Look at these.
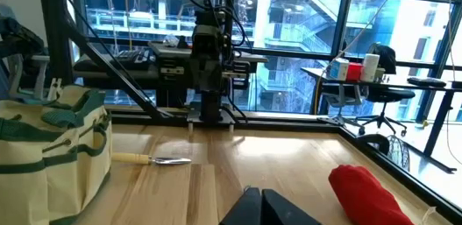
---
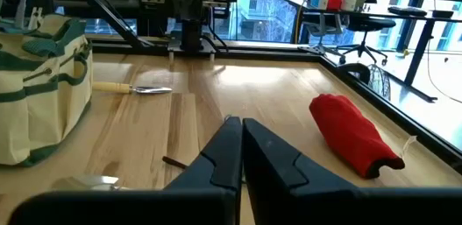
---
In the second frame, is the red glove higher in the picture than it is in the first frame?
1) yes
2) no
1)

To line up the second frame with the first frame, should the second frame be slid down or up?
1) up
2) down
2)

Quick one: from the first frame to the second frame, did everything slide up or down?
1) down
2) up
2)

